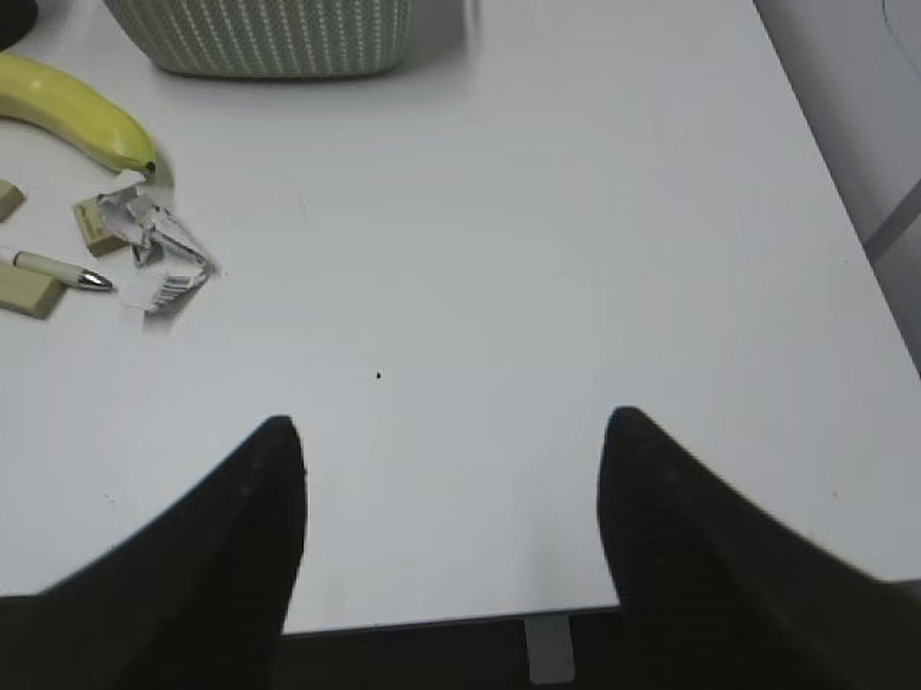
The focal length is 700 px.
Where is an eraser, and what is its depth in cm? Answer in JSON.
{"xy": [30, 293], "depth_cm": 37.0}
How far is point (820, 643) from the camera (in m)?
0.06
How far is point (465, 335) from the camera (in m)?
0.37
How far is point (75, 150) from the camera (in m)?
0.43
